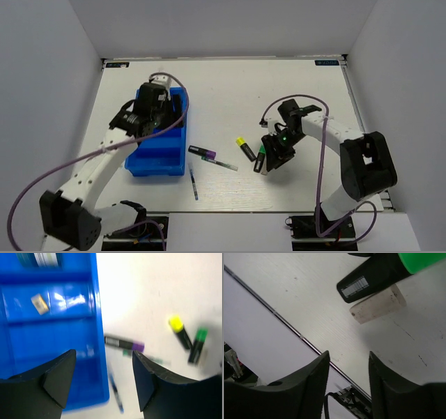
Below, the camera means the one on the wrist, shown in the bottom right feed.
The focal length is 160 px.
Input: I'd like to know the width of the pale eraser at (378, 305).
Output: Maybe 2.1 cm.
